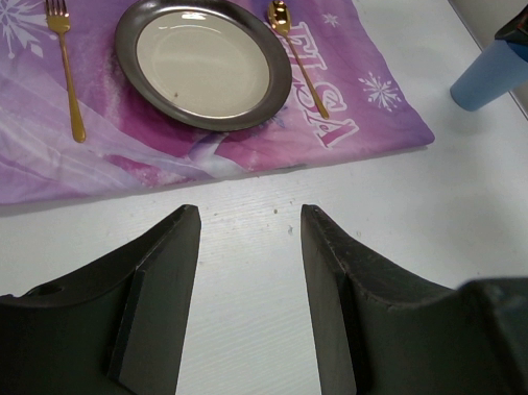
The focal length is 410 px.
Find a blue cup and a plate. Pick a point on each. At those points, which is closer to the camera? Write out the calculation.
Blue cup: pixel (505, 65), depth ~ 59.6 cm
Plate: pixel (199, 56), depth ~ 52.4 cm
Comparison: 52.4 < 59.6
Closer to the camera: plate
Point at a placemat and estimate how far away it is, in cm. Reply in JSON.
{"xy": [25, 156], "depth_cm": 38.9}
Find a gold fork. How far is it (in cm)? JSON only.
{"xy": [55, 2], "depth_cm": 48.8}
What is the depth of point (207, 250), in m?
0.416
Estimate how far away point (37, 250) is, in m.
0.360
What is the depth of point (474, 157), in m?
0.643
